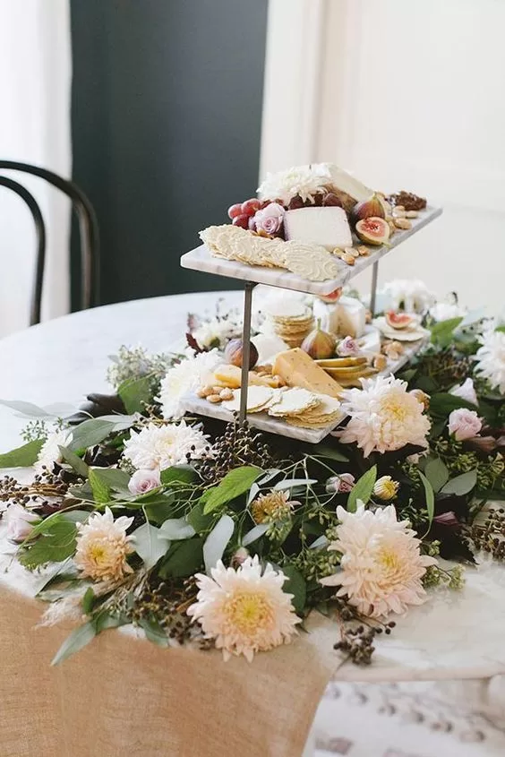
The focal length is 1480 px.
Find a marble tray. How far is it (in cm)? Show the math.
Position in the image: (292, 279)
Opposite edges: (183, 266), (440, 214)
Span in the image = sqrt((440 - 183)^2 + (266 - 214)^2) = 262 px
True span ≈ 30.8 cm
Distance from the camera = focal length * true span / span in the image = 1480 * 30.8 / 262 = 174.0 cm
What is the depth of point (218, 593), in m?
1.545
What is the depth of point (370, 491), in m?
1.683
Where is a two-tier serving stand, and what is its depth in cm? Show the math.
Position in the image: (295, 285)
Opposite edges: (186, 407), (428, 206)
Span in the image = sqrt((428 - 186)^2 + (407 - 206)^2) = 315 px
True span ≈ 37.0 cm
Distance from the camera = focal length * true span / span in the image = 1480 * 37.0 / 315 = 173.8 cm
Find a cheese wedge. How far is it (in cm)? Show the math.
Position in the image: (304, 373)
Opposite edges: (276, 357), (339, 393)
Span in the image = sqrt((339 - 276)^2 + (393 - 357)^2) = 73 px
True span ≈ 9.2 cm
Distance from the camera = focal length * true span / span in the image = 1480 * 9.2 / 73 = 186.5 cm
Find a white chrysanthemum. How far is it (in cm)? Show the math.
Position in the image: (378, 562)
Opposite edges: (358, 502), (398, 612)
Span in the image = sqrt((398 - 358)^2 + (612 - 502)^2) = 117 px
True span ≈ 12.8 cm
Distance from the camera = focal length * true span / span in the image = 1480 * 12.8 / 117 = 161.9 cm
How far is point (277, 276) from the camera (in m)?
1.710
